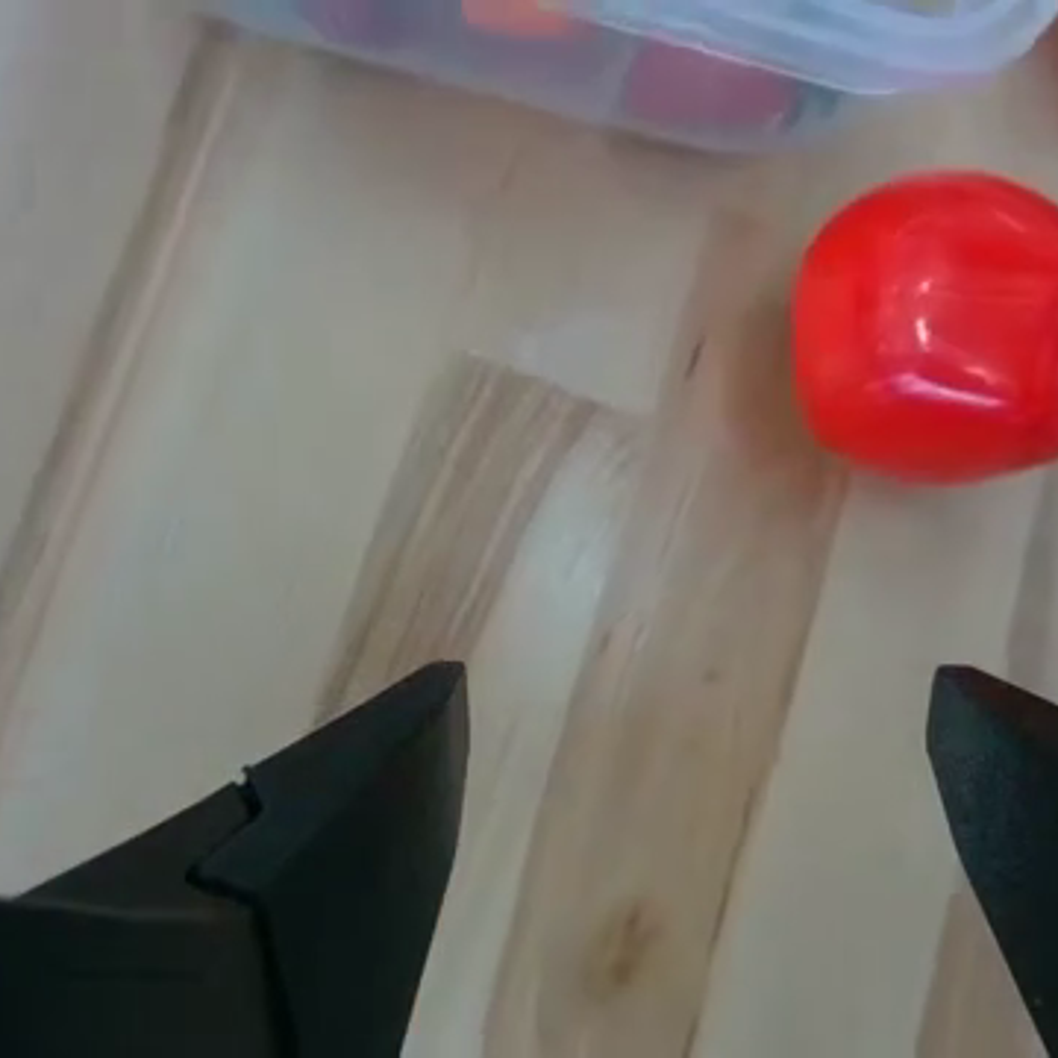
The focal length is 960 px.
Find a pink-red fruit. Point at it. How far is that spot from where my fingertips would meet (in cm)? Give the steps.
Where the fingertips would meet: pixel (705, 708), depth ≈ 11.0 cm
Pink-red fruit: pixel (971, 324), depth ≈ 15.4 cm
Ahead = object depth - fingertip depth = 15.4 - 11.0 = 4.4 cm
Right of the fingertips ≈ 4.7 cm
Down from the fingertips ≈ -5.4 cm
Distance = √(ahead² + right² + down²) = √(4.4² + 4.7² + (-5.4)²) = 8.4 cm
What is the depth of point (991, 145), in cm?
21.6
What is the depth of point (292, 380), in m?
0.176
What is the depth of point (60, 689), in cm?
16.3
